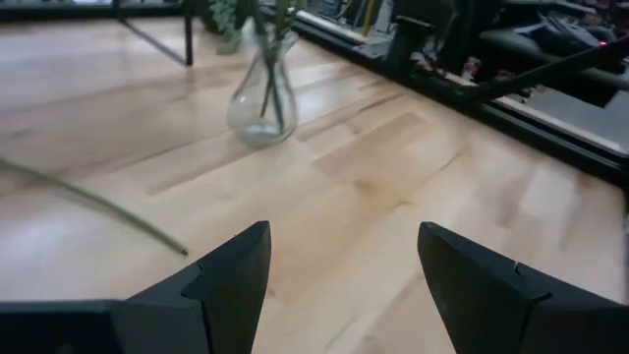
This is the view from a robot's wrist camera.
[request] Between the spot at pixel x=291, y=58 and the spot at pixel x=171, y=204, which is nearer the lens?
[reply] spot at pixel x=171, y=204
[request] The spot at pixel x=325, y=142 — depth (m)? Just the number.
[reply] 0.364
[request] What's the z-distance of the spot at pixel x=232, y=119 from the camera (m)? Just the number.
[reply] 0.343
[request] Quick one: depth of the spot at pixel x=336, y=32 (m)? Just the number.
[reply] 0.647
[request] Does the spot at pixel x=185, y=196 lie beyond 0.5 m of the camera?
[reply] no
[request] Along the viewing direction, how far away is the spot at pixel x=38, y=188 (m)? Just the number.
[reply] 0.228
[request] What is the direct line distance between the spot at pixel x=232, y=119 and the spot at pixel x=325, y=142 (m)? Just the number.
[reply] 0.106
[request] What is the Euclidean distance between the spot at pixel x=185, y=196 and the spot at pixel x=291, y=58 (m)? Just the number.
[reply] 0.370
